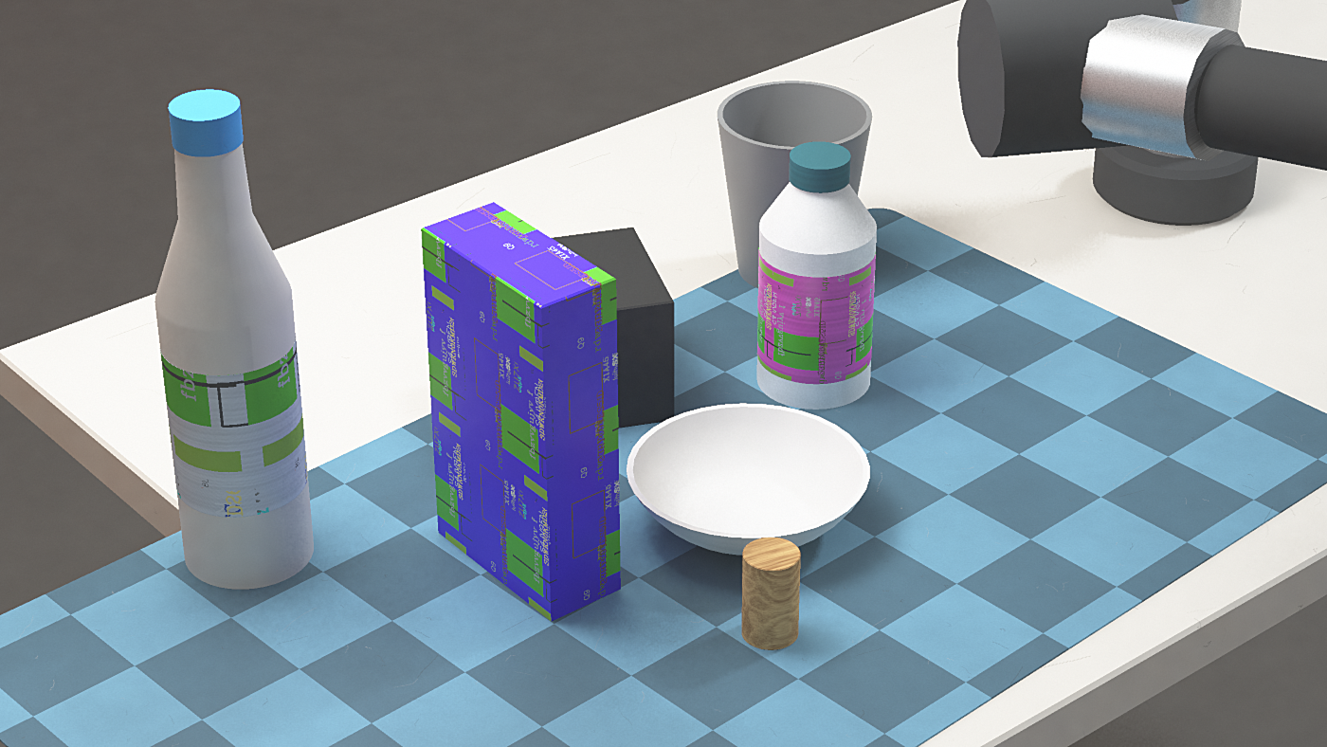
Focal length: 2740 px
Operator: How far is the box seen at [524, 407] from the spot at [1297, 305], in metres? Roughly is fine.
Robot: 0.5
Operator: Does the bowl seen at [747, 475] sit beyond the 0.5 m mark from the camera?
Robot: Yes
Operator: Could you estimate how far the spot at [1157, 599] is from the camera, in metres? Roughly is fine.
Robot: 1.2
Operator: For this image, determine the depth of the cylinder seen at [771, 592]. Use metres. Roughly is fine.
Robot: 1.2
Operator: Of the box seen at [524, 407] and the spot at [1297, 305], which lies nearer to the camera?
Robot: box seen at [524, 407]
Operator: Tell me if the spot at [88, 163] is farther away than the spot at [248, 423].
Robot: Yes
